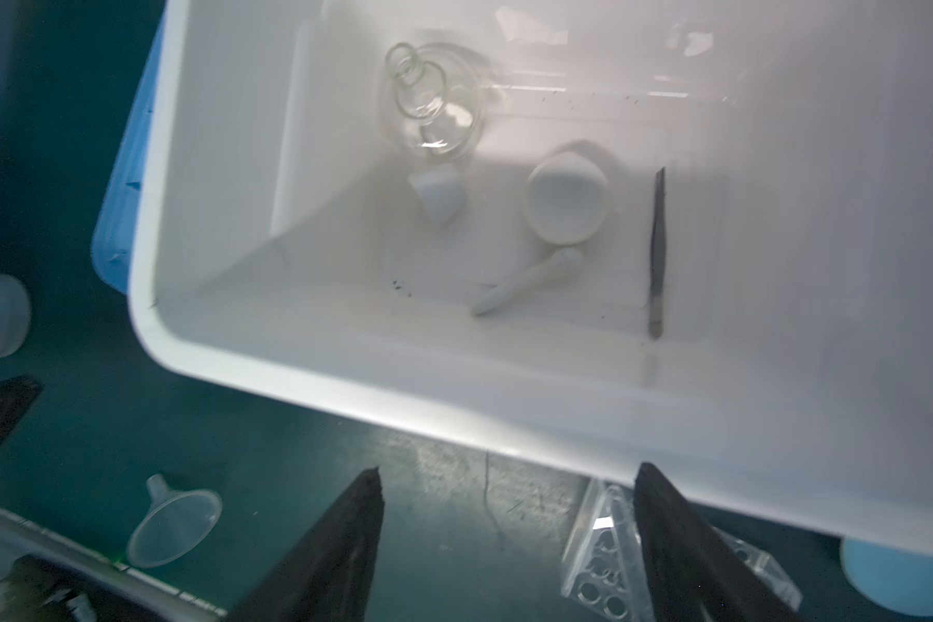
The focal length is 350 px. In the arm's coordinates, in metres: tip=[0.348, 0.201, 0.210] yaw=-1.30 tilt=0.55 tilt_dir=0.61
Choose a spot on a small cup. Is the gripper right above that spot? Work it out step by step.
Small cup: pixel (437, 184)
Going straight down, the gripper lands at: (512, 444)
Offset right in the image ≈ -0.080 m
Offset up in the image ≈ 0.132 m
Image right, in the arm's axes = (cos(yaw), sin(yaw)) = (cos(-1.30), sin(-1.30)) = (0.267, -0.964)
Image up, in the arm's axes = (-sin(yaw), cos(yaw)) = (0.964, 0.267)
Move = offset right · image right + offset up · image up = -0.080 · (0.267, -0.964) + 0.132 · (0.964, 0.267) = (0.106, 0.112) m
Goal = tip + move = (0.348, 0.201) + (0.106, 0.112) = (0.454, 0.313) m
Distance to move = √(0.106² + 0.112²) = 0.154 m
Lined up (within 0.02 m)? 0.154 ≥ 0.02, so no
